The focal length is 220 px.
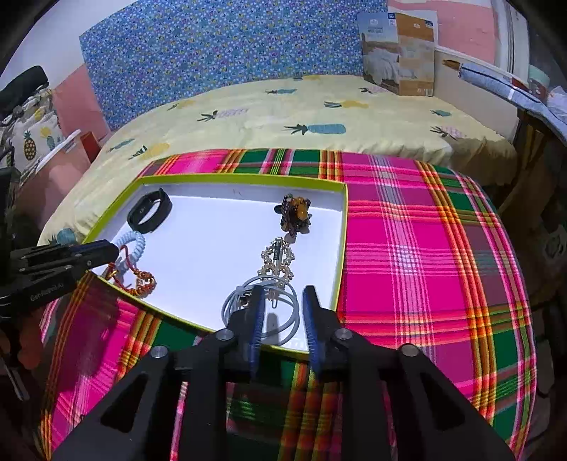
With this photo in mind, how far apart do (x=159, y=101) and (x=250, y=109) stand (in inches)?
30.01

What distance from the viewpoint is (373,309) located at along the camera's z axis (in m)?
0.15

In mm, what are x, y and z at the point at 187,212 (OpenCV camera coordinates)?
(-109, -29, 236)

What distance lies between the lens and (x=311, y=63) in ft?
3.36

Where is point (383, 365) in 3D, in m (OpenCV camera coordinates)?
(0.037, 0.046, 0.063)

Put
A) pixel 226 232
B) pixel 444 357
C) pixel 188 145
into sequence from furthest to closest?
pixel 188 145
pixel 226 232
pixel 444 357

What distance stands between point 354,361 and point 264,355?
0.09 m

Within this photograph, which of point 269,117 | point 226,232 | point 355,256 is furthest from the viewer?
point 269,117

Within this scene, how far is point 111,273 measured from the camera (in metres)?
0.17

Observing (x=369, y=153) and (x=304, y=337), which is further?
(x=369, y=153)

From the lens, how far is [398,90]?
87.0 centimetres

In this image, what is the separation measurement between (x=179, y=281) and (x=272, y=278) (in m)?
0.09

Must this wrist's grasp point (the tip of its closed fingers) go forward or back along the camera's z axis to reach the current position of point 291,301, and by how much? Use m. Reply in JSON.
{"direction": "forward", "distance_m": 0.029}

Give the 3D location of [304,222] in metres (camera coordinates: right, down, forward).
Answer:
(0.021, -0.014, 0.199)

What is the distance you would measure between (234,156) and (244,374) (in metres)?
0.30

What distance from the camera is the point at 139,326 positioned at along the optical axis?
0.15 metres

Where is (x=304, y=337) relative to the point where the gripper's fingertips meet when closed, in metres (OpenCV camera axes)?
(0.014, 0.032, 0.010)

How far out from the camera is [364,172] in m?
0.26

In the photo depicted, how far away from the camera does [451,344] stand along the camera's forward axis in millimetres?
114

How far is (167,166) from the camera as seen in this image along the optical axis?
1.072 feet

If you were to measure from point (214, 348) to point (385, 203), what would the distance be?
0.709 feet

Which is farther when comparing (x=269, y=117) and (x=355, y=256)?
(x=269, y=117)

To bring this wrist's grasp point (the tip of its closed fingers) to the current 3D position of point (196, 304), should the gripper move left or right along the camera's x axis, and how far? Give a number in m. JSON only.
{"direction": "left", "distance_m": 0.071}

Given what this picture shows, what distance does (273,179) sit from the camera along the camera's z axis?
213mm

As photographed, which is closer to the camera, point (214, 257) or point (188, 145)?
point (214, 257)

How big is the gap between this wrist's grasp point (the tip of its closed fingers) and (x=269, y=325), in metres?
0.03
